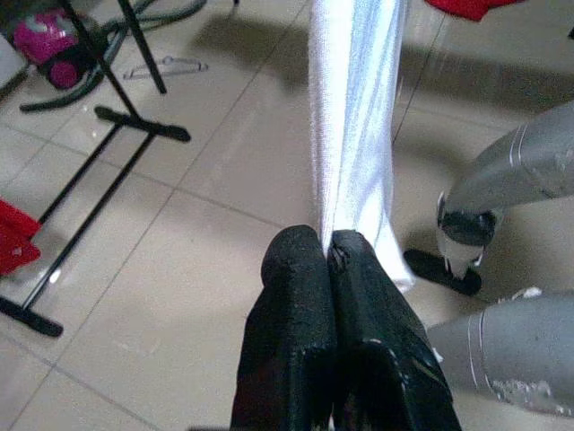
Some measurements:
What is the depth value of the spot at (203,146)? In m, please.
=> It's about 1.142m away.
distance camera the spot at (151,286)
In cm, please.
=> That's 92.9cm.
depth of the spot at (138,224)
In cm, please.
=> 102.1cm, roughly.
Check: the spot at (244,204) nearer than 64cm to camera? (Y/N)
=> N
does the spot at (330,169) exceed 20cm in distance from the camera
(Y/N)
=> N
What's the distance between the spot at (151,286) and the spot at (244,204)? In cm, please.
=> It comes to 32.9cm.
